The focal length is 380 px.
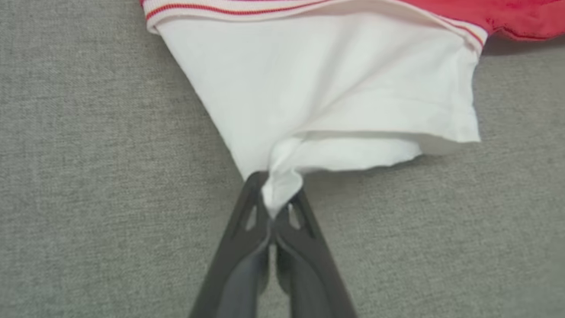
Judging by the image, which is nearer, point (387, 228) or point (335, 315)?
point (335, 315)

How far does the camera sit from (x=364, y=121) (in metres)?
0.160

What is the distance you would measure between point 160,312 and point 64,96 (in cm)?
9.9

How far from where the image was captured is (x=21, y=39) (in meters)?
0.160

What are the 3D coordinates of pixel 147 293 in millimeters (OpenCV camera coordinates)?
(-50, 50, 134)

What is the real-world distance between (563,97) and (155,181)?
22.8 cm

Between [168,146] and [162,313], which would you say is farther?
[168,146]

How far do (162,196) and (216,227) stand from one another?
25 millimetres

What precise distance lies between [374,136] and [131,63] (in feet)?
0.374

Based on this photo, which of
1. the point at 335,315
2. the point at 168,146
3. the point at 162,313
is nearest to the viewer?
the point at 335,315

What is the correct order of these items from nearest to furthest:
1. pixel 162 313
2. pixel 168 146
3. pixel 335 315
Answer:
pixel 335 315 → pixel 162 313 → pixel 168 146

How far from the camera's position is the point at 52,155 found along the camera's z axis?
14.3cm

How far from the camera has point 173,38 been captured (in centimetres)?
16.4

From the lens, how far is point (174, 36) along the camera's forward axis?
165mm

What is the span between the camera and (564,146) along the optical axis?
205mm

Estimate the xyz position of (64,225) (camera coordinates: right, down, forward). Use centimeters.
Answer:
(-8.2, 2.5, 13.4)

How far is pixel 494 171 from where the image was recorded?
189 mm

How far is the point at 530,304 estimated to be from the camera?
170 millimetres

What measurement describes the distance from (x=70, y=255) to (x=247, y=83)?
3.91 inches

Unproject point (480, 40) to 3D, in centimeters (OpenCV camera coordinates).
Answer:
(10.5, -6.3, 20.3)

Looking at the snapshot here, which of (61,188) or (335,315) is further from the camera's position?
(61,188)

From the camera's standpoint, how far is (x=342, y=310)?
0.215 feet

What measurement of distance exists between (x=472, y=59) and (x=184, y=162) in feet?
0.504
